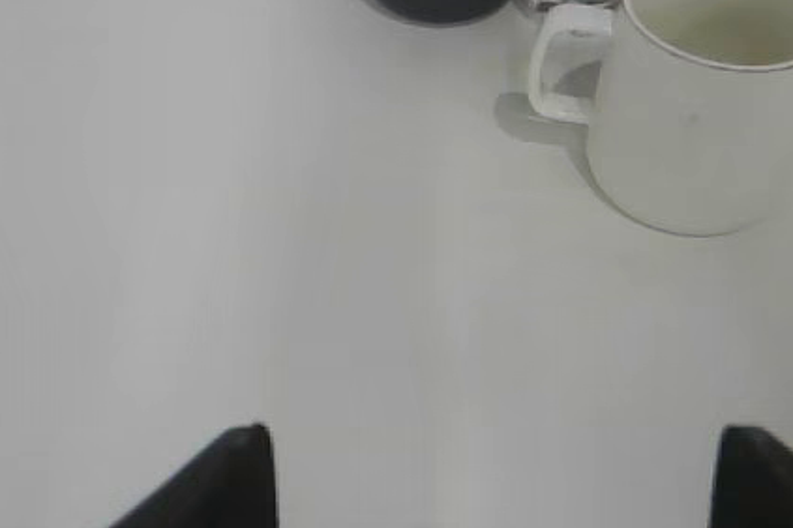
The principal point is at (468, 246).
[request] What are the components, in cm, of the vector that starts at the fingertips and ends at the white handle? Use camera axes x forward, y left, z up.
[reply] (26.0, -3.8, 12.4)
